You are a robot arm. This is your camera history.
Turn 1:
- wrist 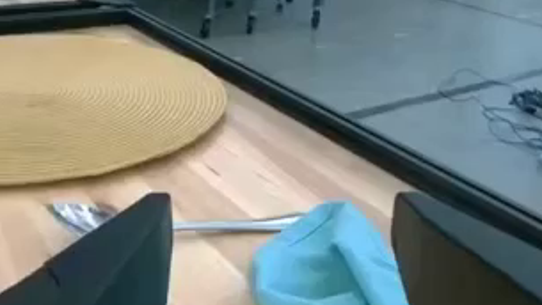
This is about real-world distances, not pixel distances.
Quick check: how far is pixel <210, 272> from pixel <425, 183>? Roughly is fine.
Around 20 centimetres.

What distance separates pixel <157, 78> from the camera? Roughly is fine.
That's 61 centimetres.

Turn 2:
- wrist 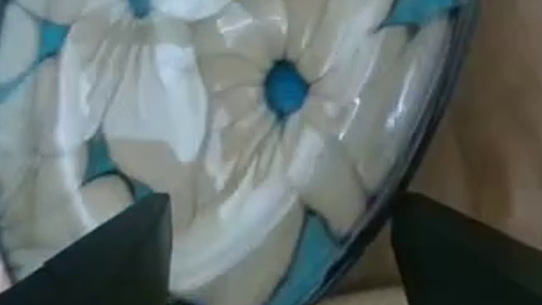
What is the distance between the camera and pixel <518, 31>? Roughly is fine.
Estimated at 12 centimetres.

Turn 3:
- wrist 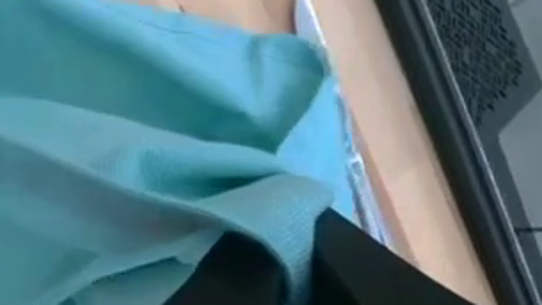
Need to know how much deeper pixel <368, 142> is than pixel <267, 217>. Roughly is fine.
28 centimetres behind.

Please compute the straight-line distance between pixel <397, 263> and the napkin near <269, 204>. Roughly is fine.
About 3 centimetres.

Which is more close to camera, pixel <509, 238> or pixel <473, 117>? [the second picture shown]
pixel <509, 238>

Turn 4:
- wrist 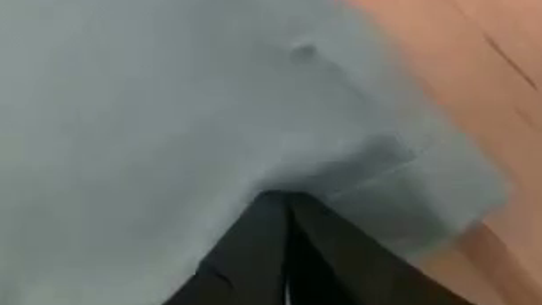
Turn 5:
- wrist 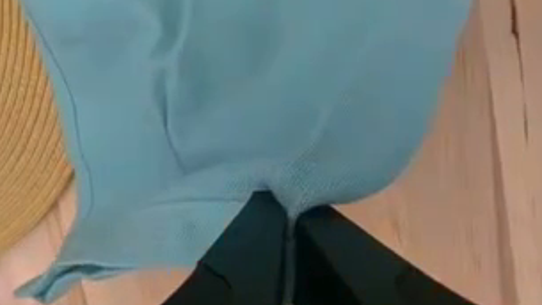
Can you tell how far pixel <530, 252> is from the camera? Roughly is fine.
Somewhere near 25 centimetres.

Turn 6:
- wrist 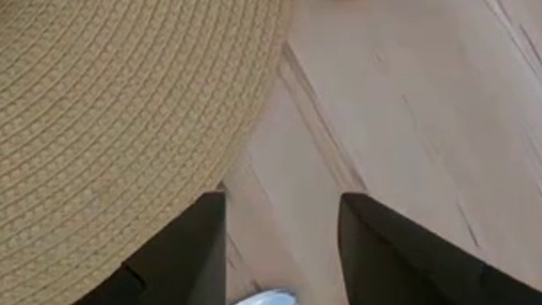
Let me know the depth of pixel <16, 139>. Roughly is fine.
Around 20 centimetres.

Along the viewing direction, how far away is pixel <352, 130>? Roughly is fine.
The camera is 26 centimetres from pixel <352, 130>.

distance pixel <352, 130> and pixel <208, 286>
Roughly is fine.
The distance is about 19 centimetres.

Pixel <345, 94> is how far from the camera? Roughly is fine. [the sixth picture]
Somewhere near 26 centimetres.

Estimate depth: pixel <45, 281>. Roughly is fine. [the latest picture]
20 centimetres.

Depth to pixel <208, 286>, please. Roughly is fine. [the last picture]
About 8 centimetres from the camera.

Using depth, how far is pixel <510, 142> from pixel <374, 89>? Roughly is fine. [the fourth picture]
About 3 centimetres.

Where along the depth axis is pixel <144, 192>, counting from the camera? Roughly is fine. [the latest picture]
It's roughly 22 centimetres from the lens.

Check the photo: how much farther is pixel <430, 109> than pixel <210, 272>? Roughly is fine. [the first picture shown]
By about 250 centimetres.

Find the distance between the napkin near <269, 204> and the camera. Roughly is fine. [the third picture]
Approximately 10 centimetres.

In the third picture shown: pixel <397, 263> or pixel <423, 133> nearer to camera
Looks like pixel <397, 263>.

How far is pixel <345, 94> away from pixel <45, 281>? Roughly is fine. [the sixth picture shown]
Around 15 centimetres.

